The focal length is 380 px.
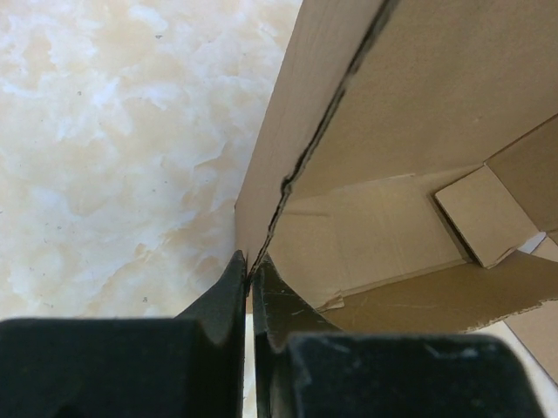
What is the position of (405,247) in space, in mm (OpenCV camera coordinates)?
(77, 24, 236)

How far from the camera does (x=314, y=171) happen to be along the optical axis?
0.203 meters

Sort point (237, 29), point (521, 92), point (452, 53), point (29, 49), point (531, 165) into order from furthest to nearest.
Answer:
point (237, 29) → point (531, 165) → point (29, 49) → point (521, 92) → point (452, 53)

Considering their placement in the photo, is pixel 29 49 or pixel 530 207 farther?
pixel 530 207

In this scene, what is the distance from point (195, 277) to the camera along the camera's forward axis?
19.8 centimetres

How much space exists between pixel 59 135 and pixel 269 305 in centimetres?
17.1

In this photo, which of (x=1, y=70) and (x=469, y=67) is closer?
(x=469, y=67)

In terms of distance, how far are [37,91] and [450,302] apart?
0.832 ft

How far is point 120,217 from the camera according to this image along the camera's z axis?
7.68 inches

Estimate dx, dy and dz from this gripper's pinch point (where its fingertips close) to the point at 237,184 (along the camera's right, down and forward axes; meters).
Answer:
(-0.014, -0.034, 0.073)

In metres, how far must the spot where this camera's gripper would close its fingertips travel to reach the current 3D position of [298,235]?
0.073

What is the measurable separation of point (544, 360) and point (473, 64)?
20.3 centimetres

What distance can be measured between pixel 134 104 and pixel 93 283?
105 millimetres

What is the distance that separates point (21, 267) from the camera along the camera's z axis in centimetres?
17.3

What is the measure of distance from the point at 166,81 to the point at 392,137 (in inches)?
5.43

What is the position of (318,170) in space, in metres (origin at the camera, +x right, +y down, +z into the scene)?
(0.021, -0.021, 0.204)

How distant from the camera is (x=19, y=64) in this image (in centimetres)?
20.2

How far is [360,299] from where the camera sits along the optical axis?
0.704ft

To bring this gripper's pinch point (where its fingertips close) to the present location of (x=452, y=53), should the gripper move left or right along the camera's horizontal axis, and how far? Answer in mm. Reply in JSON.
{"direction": "right", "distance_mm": 73}

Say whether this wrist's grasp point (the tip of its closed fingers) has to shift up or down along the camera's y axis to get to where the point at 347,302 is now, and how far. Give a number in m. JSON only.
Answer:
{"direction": "down", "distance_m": 0.033}

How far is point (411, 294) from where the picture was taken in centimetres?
21.5

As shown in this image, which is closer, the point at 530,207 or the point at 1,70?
the point at 1,70

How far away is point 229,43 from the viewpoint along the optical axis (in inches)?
9.90

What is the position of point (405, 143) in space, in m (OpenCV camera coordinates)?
(0.065, -0.034, 0.201)

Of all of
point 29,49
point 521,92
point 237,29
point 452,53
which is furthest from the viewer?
point 237,29

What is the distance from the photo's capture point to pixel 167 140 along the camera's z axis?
216mm

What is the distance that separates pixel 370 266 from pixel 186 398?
20.4cm
